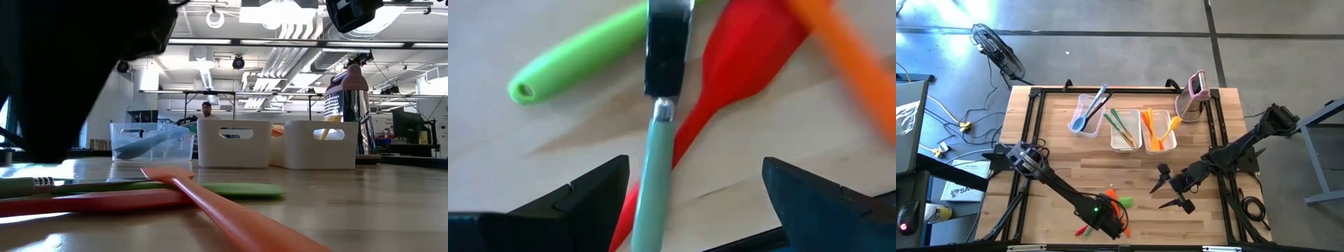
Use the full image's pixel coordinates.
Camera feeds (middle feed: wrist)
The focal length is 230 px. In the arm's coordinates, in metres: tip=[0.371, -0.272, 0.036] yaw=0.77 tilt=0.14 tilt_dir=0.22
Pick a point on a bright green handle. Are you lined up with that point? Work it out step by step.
Bright green handle: at (577, 66)
Spot straight below the gripper: (687, 147)
Error right in the image ≈ -0.052 m
Error up in the image ≈ 0.045 m
Image right, in the arm's axes = (cos(yaw), sin(yaw)) = (cos(0.77), sin(0.77)) = (0.718, 0.696)
Image up, in the arm's axes = (-sin(yaw), cos(yaw)) = (-0.696, 0.718)
Move = error right × image right + error up × image up = -0.052 × (0.718, 0.696) + 0.045 × (-0.696, 0.718) = (-0.069, -0.004) m
Target = tip + move = (0.371, -0.272) + (-0.069, -0.004) = (0.302, -0.276) m
Length of the move = √((-0.069)² + (-0.004)²) = 0.069 m
Lined up (within 0.02 m)? 0.069 ≥ 0.02, so no
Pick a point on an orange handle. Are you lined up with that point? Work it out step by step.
Orange handle: at (847, 51)
Spot straight below the gripper: (687, 147)
Error right in the image ≈ 0.072 m
Error up in the image ≈ 0.051 m
Image right, in the arm's axes = (cos(yaw), sin(yaw)) = (cos(0.77), sin(0.77)) = (0.718, 0.696)
Image up, in the arm's axes = (-sin(yaw), cos(yaw)) = (-0.696, 0.718)
Move = error right × image right + error up × image up = 0.072 × (0.718, 0.696) + 0.051 × (-0.696, 0.718) = (0.016, 0.087) m
Target = tip + move = (0.371, -0.272) + (0.016, 0.087) = (0.387, -0.185) m
Length of the move = √(0.016² + 0.087²) = 0.088 m
Lined up (within 0.02 m)? 0.088 ≥ 0.02, so no
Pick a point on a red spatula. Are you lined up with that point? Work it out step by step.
Red spatula: at (742, 64)
Spot straight below the gripper: (687, 147)
Error right in the image ≈ 0.025 m
Error up in the image ≈ 0.046 m
Image right, in the arm's axes = (cos(yaw), sin(yaw)) = (cos(0.77), sin(0.77)) = (0.718, 0.696)
Image up, in the arm's axes = (-sin(yaw), cos(yaw)) = (-0.696, 0.718)
Move = error right × image right + error up × image up = 0.025 × (0.718, 0.696) + 0.046 × (-0.696, 0.718) = (-0.014, 0.050) m
Target = tip + move = (0.371, -0.272) + (-0.014, 0.050) = (0.357, -0.222) m
Length of the move = √((-0.014)² + 0.050²) = 0.052 m
Lined up (within 0.02 m)? 0.052 ≥ 0.02, so no
